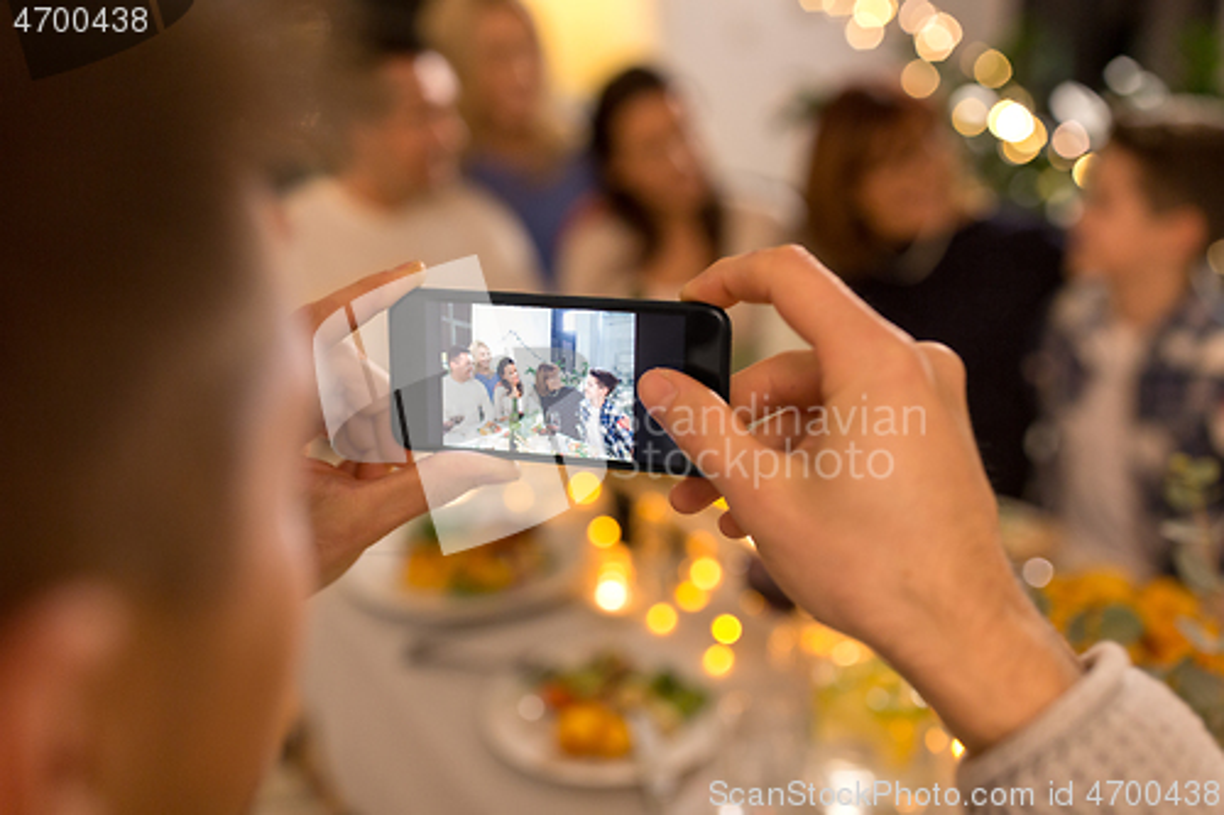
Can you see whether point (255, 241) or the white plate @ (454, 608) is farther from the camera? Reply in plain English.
My answer is the white plate @ (454, 608).
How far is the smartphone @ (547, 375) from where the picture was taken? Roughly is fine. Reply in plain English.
0.39 metres, roughly.
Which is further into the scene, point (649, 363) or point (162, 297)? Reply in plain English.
That would be point (649, 363).
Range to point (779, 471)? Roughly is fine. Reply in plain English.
About 0.36 metres from the camera.
